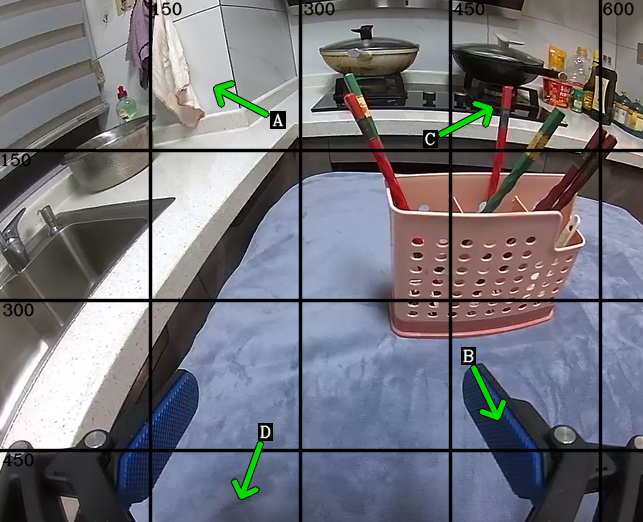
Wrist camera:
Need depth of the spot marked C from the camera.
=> 0.769 meters.
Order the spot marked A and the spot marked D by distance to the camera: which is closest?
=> The spot marked D.
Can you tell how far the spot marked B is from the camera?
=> 0.074 meters.
